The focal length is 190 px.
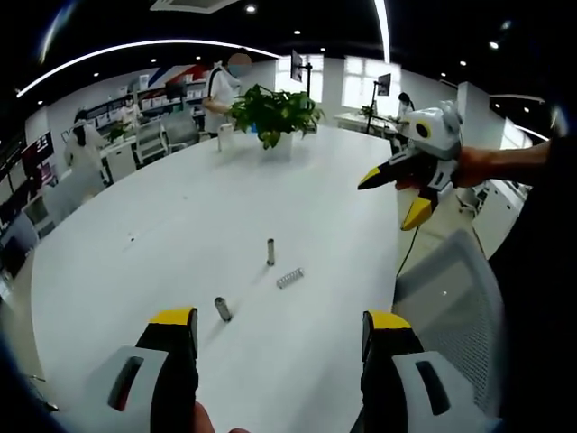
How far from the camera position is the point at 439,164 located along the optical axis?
0.19 metres

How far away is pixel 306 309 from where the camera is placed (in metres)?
0.28

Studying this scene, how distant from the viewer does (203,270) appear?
33.2 centimetres

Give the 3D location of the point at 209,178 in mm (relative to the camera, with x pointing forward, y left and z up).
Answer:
(653, 274, 173)

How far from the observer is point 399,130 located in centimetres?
251.7

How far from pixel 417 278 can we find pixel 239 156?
834 millimetres

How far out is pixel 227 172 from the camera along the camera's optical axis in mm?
683

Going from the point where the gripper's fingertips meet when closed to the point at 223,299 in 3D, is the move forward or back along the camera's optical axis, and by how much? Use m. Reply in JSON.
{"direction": "forward", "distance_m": 0.112}

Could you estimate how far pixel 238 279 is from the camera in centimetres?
32.2

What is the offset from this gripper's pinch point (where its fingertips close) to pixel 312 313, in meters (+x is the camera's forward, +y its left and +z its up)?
(0.158, -0.041, -0.079)

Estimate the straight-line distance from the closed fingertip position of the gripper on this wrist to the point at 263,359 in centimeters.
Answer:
16.1

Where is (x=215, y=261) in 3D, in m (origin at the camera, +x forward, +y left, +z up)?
(0.350, 0.134, -0.070)

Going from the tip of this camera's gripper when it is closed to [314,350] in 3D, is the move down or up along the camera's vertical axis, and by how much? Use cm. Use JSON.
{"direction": "down", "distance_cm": 11.8}

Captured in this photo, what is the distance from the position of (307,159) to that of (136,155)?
2.65 metres

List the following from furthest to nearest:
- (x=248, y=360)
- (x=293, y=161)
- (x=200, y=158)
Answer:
1. (x=200, y=158)
2. (x=293, y=161)
3. (x=248, y=360)

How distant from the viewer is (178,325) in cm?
7.5

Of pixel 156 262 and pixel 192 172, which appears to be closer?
pixel 156 262

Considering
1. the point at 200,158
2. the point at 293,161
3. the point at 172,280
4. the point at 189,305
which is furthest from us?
the point at 200,158

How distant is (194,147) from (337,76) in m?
5.11

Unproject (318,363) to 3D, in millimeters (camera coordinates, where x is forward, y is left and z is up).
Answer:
(209, -48, -189)

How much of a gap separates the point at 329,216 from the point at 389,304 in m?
0.26

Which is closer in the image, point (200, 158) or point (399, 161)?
point (399, 161)

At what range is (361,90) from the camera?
3.87 meters

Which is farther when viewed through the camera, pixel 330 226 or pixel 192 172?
pixel 192 172

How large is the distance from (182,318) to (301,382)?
0.669ft

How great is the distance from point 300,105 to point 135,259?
73.4 cm

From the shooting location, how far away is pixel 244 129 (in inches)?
30.96
